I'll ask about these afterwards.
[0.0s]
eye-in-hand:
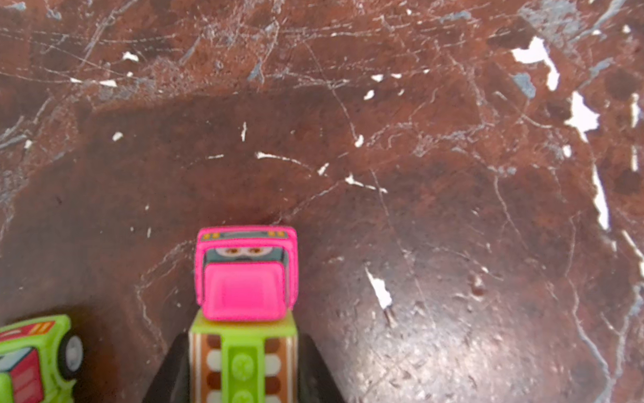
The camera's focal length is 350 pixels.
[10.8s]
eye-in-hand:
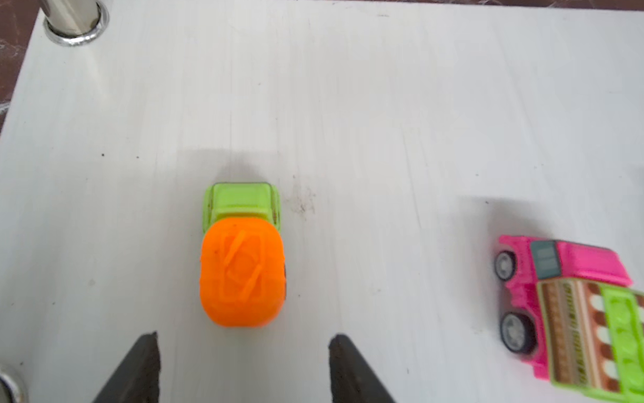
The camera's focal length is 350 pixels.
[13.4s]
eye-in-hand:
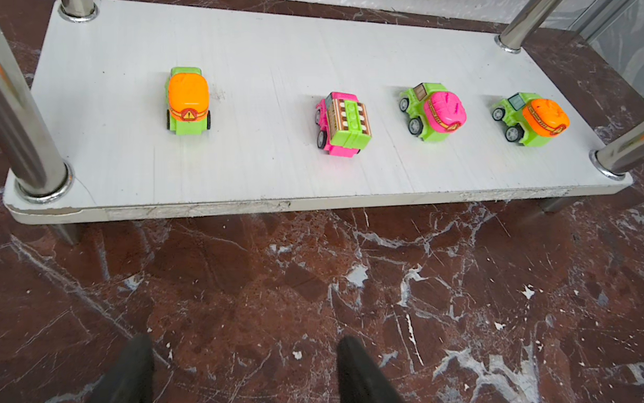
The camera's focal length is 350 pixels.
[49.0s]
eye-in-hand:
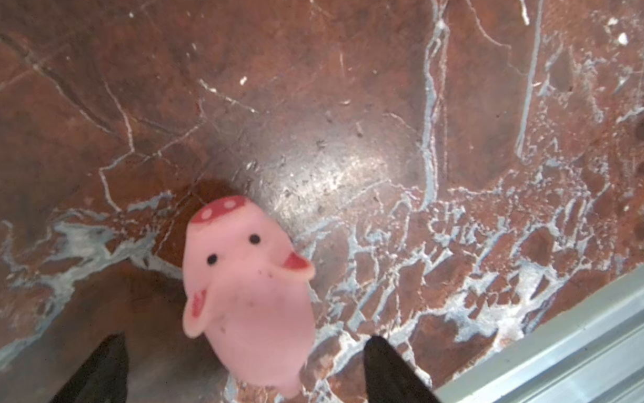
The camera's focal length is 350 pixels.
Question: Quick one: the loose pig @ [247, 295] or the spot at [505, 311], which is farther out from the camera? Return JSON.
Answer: {"answer": "spot at [505, 311]"}

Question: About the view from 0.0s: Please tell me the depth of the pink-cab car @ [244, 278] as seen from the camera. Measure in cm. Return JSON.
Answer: {"answer_cm": 8.7}

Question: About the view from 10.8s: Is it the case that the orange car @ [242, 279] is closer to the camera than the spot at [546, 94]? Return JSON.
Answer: {"answer": true}

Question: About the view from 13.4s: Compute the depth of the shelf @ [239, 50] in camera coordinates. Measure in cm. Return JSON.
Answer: {"answer_cm": 29.3}

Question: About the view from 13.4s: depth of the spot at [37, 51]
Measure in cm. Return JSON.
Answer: {"answer_cm": 29.0}

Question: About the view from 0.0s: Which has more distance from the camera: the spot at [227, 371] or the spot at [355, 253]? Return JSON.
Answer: {"answer": "spot at [355, 253]"}

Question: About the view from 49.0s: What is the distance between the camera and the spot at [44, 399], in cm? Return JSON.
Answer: {"answer_cm": 9.7}

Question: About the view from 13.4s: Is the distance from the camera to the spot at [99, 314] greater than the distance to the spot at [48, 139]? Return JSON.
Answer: {"answer": true}

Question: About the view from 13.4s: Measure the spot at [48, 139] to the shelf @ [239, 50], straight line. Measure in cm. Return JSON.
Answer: {"answer_cm": 17.8}

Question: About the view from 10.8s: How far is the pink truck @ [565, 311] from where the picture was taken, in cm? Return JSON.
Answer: {"answer_cm": 13.1}

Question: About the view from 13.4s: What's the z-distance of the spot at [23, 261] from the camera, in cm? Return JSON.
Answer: {"answer_cm": 21.4}

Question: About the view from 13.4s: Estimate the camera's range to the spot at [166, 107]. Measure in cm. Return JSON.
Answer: {"answer_cm": 23.6}

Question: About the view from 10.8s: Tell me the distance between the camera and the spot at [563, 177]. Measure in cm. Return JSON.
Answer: {"answer_cm": 18.4}

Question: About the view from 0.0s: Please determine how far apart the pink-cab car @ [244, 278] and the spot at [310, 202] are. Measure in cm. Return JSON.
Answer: {"answer_cm": 3.8}

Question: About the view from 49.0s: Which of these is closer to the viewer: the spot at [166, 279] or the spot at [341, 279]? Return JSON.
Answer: {"answer": "spot at [166, 279]"}

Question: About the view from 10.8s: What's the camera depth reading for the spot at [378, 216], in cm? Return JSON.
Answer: {"answer_cm": 15.7}

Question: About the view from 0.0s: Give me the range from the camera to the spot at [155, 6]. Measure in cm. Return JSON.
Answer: {"answer_cm": 10.7}

